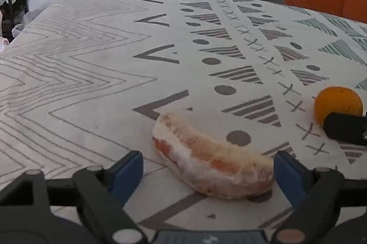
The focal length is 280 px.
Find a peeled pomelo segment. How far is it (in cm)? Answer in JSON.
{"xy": [213, 162], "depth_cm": 14.7}
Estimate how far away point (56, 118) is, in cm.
17.4
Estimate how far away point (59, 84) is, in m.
0.202
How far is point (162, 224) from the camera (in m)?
0.134
